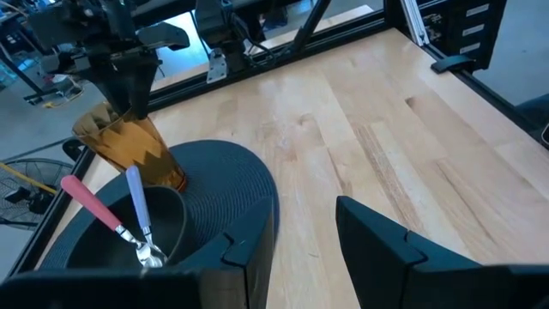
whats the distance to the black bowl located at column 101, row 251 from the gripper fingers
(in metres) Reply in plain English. The distance from the fingertips to the black bowl located at column 101, row 251 is 0.329 m.
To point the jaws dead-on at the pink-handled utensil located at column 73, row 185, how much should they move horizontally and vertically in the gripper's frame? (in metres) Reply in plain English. To center the pink-handled utensil located at column 73, row 185 on the tool axis, the gripper moves 0.258 m left and 0.091 m down.
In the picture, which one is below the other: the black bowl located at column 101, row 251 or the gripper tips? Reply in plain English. The black bowl located at column 101, row 251 appears below the gripper tips in the picture.
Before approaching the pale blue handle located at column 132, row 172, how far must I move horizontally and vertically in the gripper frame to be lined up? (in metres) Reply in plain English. The sideways and vertical offset from the gripper's axis to the pale blue handle located at column 132, row 172 is 0.192 m left and 0.081 m down.
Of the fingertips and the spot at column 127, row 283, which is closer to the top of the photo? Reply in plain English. The fingertips are closer to the top edge than the spot at column 127, row 283.
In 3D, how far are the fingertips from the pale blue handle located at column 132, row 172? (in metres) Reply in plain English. From the end effector fingertips to the pale blue handle located at column 132, row 172 it is 0.306 m.
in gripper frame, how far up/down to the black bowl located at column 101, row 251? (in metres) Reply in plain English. The up/down offset of the black bowl located at column 101, row 251 from the tool axis, in the end effector's frame, is 0.165 m down.
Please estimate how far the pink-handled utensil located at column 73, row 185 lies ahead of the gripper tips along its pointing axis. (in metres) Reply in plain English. Along the tool axis, the pink-handled utensil located at column 73, row 185 sits beyond the tool tip by 0.206 m.
